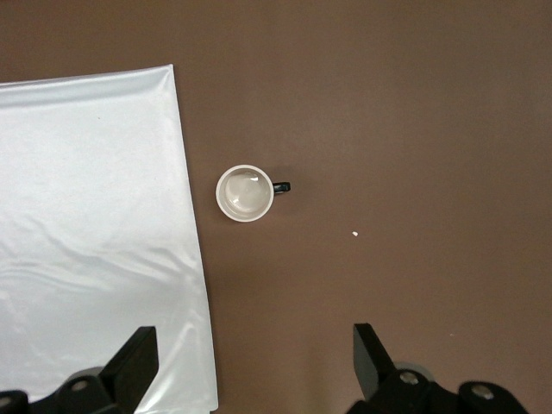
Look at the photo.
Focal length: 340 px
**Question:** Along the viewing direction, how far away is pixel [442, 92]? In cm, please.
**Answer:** 63.2 cm.

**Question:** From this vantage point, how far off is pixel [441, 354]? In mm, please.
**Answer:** 684 mm.

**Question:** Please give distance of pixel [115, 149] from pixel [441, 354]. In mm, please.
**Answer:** 764 mm.

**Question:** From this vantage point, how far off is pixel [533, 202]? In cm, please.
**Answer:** 66.0 cm.

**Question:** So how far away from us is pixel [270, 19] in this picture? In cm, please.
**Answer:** 60.8 cm.

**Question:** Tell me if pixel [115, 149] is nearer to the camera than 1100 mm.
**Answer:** Yes.

